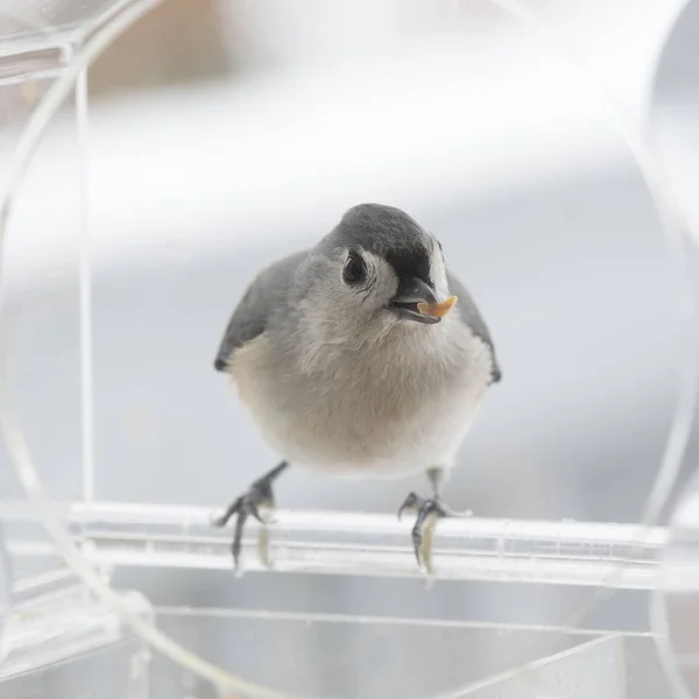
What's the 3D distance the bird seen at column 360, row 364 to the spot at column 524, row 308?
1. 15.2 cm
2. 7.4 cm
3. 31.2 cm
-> 2. 7.4 cm
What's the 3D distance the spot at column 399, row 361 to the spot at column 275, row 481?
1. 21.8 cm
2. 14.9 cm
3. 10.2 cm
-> 3. 10.2 cm
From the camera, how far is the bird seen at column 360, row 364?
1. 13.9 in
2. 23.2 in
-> 1. 13.9 in
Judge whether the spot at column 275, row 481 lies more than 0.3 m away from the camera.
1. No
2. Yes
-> 2. Yes
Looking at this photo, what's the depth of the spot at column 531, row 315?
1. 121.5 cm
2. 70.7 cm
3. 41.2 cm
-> 3. 41.2 cm
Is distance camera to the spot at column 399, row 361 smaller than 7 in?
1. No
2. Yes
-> 1. No
